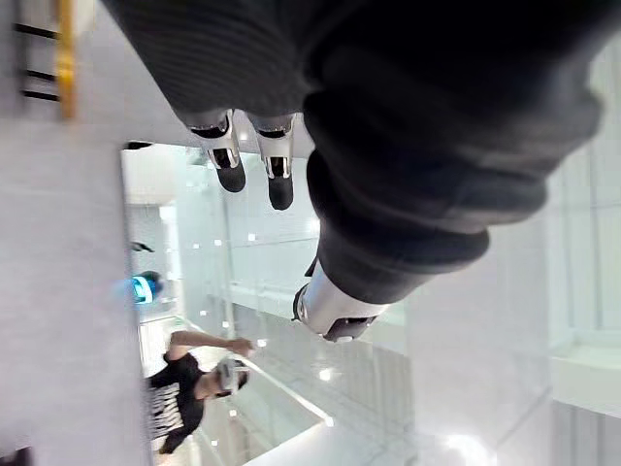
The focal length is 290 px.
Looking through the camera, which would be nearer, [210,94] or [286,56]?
[286,56]

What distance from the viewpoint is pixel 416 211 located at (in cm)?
7.6

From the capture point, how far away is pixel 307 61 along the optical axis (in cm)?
6.1

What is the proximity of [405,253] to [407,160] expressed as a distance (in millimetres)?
47

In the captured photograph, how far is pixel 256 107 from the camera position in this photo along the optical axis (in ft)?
0.316

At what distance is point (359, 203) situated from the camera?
92mm

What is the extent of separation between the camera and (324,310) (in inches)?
7.29

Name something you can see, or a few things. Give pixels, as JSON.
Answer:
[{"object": "mirror", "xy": [254, 292]}]

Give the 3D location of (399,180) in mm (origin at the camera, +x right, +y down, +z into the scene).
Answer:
(20, -15, 71)

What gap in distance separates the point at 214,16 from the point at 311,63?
22mm

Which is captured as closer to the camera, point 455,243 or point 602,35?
point 602,35

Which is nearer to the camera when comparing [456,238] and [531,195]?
[531,195]

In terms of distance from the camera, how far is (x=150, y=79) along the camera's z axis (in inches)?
16.31

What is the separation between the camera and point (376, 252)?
0.365 feet

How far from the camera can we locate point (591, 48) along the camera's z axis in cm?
4.3

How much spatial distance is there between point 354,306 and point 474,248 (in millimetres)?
74

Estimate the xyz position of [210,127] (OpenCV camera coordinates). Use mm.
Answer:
(-46, -51, 128)

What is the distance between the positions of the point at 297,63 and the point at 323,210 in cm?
5.5
